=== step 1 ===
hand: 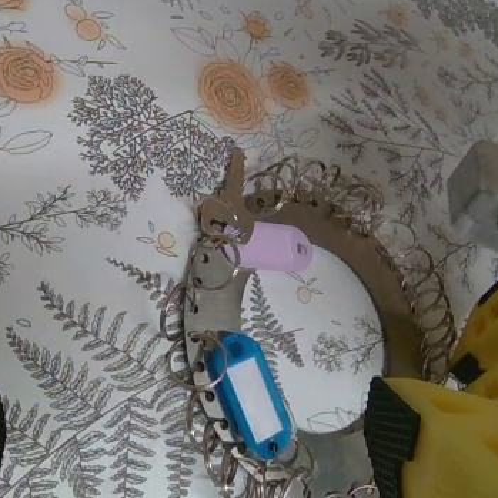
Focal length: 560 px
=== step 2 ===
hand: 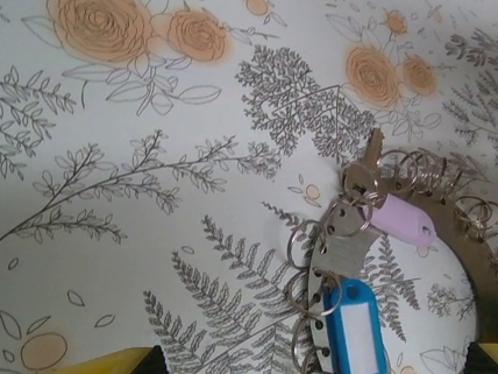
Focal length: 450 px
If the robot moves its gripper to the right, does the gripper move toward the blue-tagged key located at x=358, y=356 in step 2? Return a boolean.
True
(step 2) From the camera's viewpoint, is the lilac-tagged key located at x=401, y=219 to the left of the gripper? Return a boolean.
False
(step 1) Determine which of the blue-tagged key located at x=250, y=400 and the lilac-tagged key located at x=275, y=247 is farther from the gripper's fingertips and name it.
The lilac-tagged key
